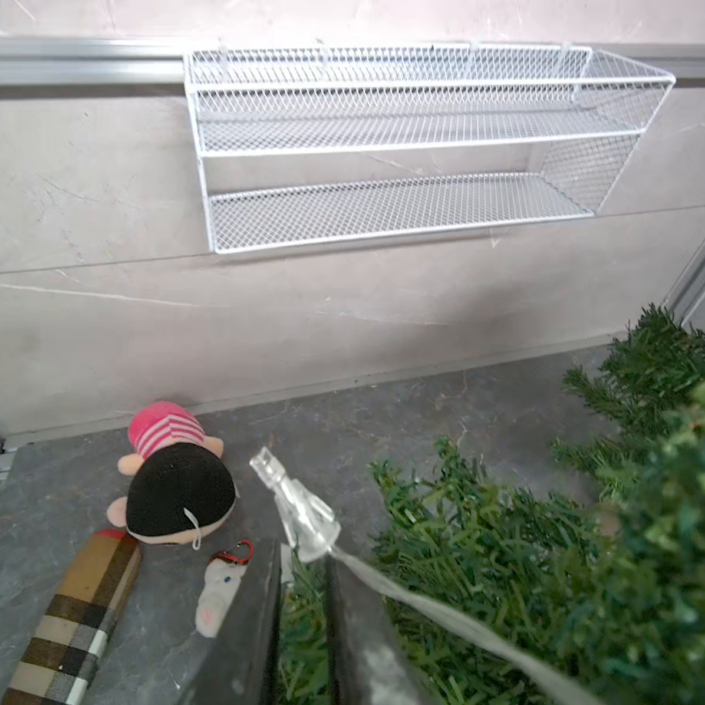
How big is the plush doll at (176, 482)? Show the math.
Real size ≈ 14.2 cm
Opposite edges: (158, 543), (195, 420)
Size in the image = √((195 − 158)² + (543 − 420)²) = 128 px
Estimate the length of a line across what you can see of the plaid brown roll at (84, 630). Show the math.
Real size ≈ 6.2 cm
Opposite edges: (46, 611), (107, 642)
Size in the image = √((107 − 46)² + (642 − 611)²) = 68 px
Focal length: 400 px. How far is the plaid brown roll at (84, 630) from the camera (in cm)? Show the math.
Distance from the camera = focal length × real size / size in the image = 400 × 6.2 / 68 = 36.5 cm
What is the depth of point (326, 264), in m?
0.54
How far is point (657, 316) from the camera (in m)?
0.37
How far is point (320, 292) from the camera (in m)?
0.56
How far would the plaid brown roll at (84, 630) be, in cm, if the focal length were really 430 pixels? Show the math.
Distance from the camera = focal length × real size / size in the image = 430 × 6.2 / 68 = 39.2 cm
